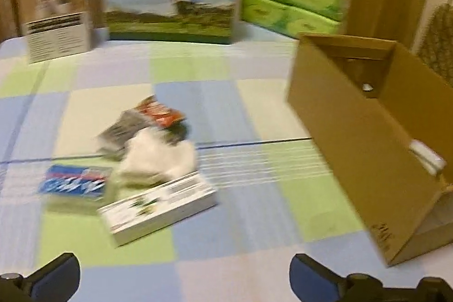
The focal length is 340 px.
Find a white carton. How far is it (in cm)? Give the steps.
Position in the image: (158, 207)
Edges: (107, 228), (212, 184)
Apparent size = sqrt((212 - 107)**2 + (228 - 184)**2) = 114 px
Real size ~ 13.0 cm
Depth = focal length * real size / apparent size = 340 * 13.0 / 114 = 38.8 cm
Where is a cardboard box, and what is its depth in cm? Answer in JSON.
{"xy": [359, 153], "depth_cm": 38.3}
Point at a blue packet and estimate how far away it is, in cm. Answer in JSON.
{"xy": [75, 181], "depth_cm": 38.9}
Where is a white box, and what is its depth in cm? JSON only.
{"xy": [55, 11], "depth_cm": 59.1}
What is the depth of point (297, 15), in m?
0.729
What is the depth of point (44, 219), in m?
0.383
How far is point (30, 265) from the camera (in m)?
0.337
